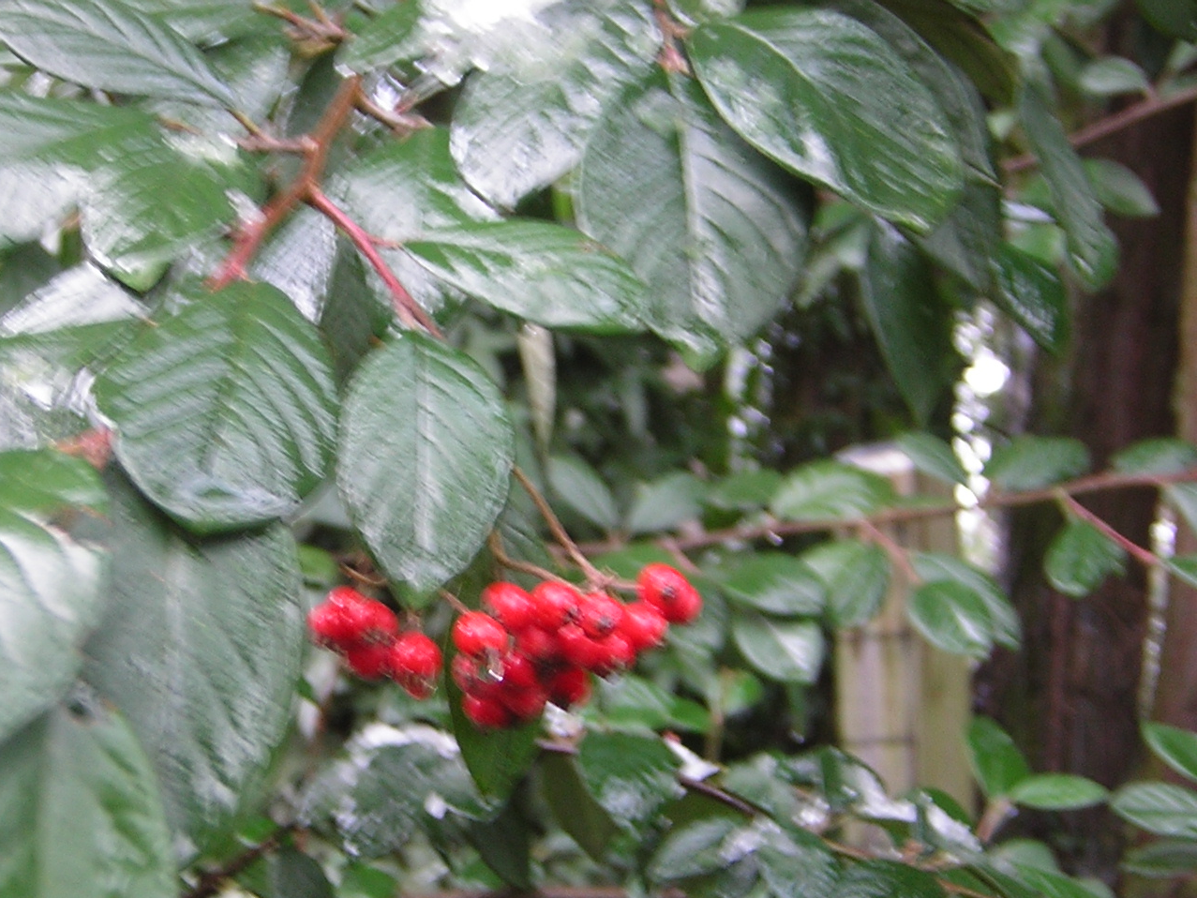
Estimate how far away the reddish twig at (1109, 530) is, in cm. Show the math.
Opposite edges: (1058, 496), (1160, 566)
Actual size ≈ 3.3 cm
Apparent size = √((1160 − 1058)² + (566 − 496)²) = 124 px
Focal length ≈ 3030 px
Distance from the camera = focal length × actual size / apparent size = 3030 × 3.3 / 124 = 80.6 cm
